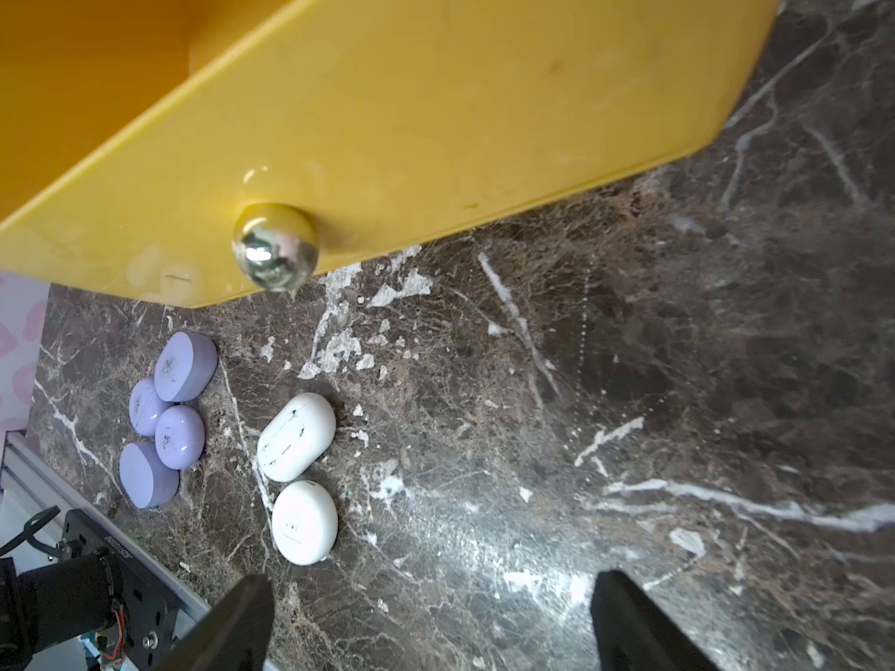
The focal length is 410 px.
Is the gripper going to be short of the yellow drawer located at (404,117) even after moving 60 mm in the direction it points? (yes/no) no
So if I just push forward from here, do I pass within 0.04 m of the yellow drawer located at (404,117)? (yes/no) no
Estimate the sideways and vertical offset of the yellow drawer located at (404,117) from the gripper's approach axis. 5 mm left, 93 mm up
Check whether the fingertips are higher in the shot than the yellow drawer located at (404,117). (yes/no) no
